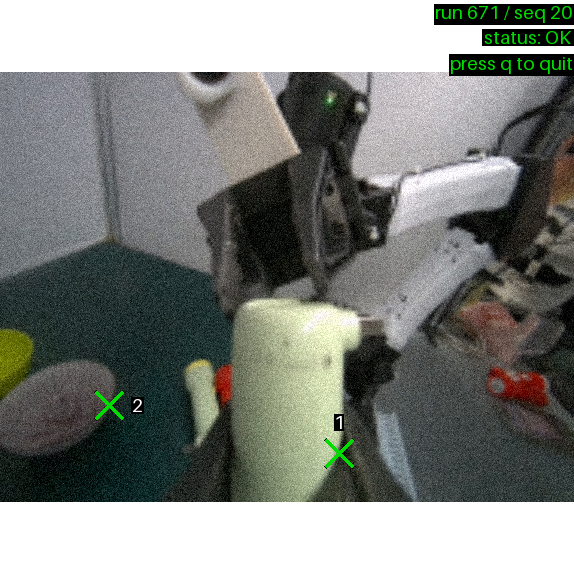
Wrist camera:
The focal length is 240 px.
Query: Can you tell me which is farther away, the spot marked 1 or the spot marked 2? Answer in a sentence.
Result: Depth comparison of the spot marked 1 and the spot marked 2: the farther is the spot marked 2.
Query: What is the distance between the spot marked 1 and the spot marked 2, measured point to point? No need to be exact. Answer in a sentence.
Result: Taking depth into account, the spot marked 1 and the spot marked 2 are 34 centimeters apart.
